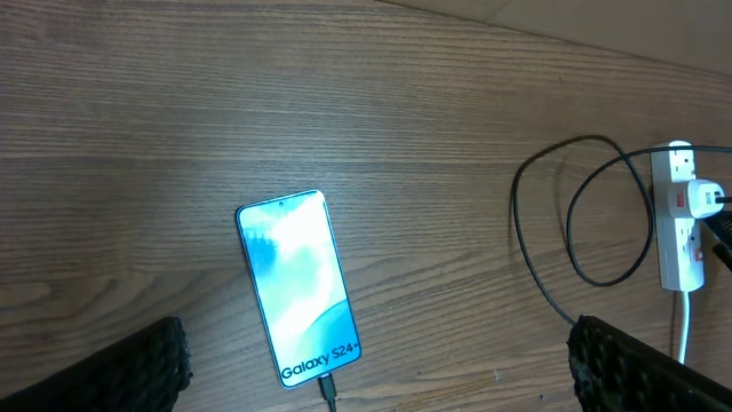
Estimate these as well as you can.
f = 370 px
the phone seen at (286, 230) measured length: 155mm
the phone seen at (286, 230) width estimate: 73mm
which farther the socket seen at (671, 164) vs the phone seen at (286, 230): the socket
